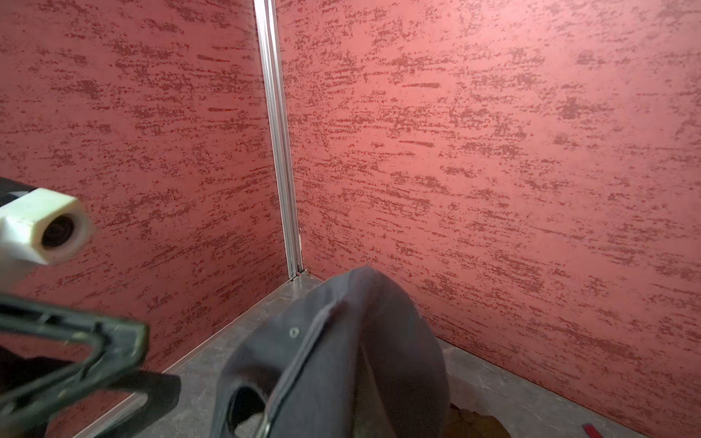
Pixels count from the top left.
From the camera, how far is the spot at x=271, y=116? Answer: The distance from the camera to the spot at x=271, y=116 is 0.610 meters.
Looking at this photo, what's the depth of the spot at x=354, y=137? Answer: The distance between the lens and the spot at x=354, y=137 is 0.520 meters.
Which object, the spot at x=310, y=56 or the spot at x=59, y=254, has more distance to the camera? Answer: Comparing the spot at x=59, y=254 and the spot at x=310, y=56, the more distant object is the spot at x=310, y=56.
what is distance of the spot at x=623, y=267 to the camera Answer: Seen from the camera, the spot at x=623, y=267 lies at a depth of 0.329 meters.
Tell me the distance from the viewpoint to the spot at x=551, y=339. Answer: The camera is separated from the spot at x=551, y=339 by 0.412 meters.
How far off is the spot at x=354, y=137 from the spot at x=623, y=267? Answer: The spot at x=623, y=267 and the spot at x=354, y=137 are 0.457 meters apart.
